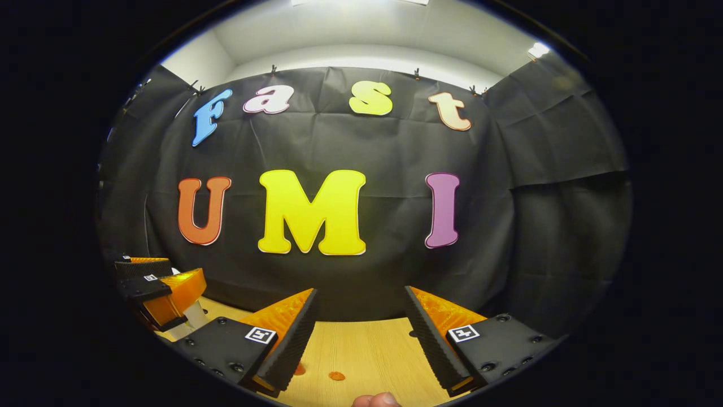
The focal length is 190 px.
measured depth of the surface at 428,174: 24.4 in
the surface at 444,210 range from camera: 23.7 in
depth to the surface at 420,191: 23.7 in
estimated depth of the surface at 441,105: 28.1 in
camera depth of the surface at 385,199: 22.9 in
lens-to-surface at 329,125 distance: 24.6 in
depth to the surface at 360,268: 21.5 in
